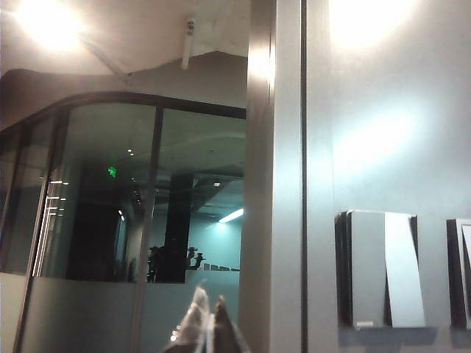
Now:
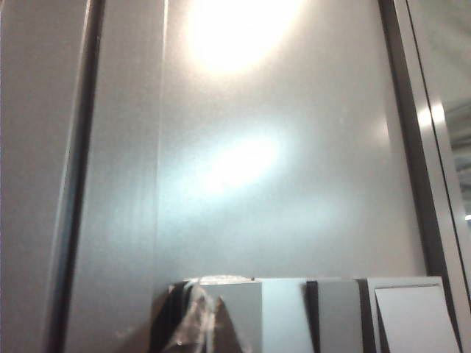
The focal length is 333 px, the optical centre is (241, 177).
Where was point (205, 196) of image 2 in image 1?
[347, 178]
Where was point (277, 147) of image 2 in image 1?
[389, 147]
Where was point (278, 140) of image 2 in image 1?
[390, 142]
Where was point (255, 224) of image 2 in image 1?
[375, 192]
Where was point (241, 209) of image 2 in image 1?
[367, 184]
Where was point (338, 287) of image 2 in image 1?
[426, 225]
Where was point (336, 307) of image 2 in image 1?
[424, 235]
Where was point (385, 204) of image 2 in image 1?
out of view
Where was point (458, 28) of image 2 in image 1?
out of view
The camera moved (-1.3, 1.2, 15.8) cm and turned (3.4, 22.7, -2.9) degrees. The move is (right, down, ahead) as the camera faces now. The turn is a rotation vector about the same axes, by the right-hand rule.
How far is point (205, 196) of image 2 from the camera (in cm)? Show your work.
In image 1: (347, 178)
Lens distortion: small
With the camera's turn undone = (347, 178) rotated by (-3.4, -22.7, 2.9) degrees = (211, 199)
Parallax in x = 211 - 205 = 6 px, too small to triangulate
Depth by eye ~ 14.5 cm
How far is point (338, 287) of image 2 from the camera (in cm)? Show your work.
In image 1: (426, 225)
Lens distortion: small
With the camera's turn undone = (426, 225) rotated by (-3.4, -22.7, 2.9) degrees = (276, 244)
Parallax in x = 276 - 338 = -62 px
Pixels from centre = 276 - 241 = 35 px
Depth = (focal length * move right - pixels from centre * move ahead) / parallax = (333 * (-1.3) - 35 * 15.8) / (-62) = (-432.9 - 553) / (-62) = -985.9 / (-62) = 15.9 cm
